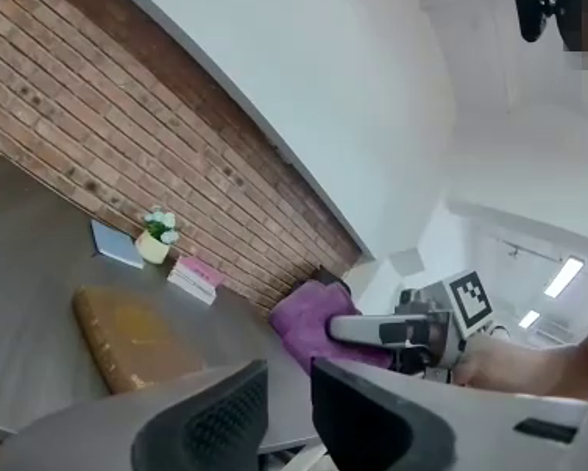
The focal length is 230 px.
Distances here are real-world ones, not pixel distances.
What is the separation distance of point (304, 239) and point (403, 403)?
1.28 metres

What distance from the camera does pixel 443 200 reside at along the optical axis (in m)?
1.63

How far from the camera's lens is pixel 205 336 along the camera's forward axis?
0.53 metres

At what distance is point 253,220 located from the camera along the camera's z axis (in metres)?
1.11

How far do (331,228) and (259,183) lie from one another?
579 millimetres

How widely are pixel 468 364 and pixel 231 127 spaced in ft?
3.37

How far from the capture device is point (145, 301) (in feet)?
1.29

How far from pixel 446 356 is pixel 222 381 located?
0.693 ft

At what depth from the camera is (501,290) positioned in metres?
2.97

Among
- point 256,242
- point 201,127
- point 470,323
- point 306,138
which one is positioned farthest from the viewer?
point 256,242

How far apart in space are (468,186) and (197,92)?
1868 millimetres

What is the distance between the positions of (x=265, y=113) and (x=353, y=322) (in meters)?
0.85

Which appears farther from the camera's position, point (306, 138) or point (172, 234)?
point (306, 138)

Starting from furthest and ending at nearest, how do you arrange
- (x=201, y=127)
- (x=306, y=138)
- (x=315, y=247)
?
(x=315, y=247) → (x=306, y=138) → (x=201, y=127)

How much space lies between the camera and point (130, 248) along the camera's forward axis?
26.24 inches

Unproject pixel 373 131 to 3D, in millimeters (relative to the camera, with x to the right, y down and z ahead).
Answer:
(447, -584, 1240)

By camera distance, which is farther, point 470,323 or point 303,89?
point 303,89

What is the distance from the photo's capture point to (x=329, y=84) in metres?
0.98

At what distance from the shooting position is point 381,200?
145.3 centimetres

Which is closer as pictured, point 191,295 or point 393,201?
point 191,295

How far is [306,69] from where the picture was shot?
0.89 metres

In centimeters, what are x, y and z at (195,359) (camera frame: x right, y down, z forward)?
(-15.9, 20.2, 33.7)

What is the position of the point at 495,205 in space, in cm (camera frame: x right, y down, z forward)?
(139.9, -22.4, 136.2)
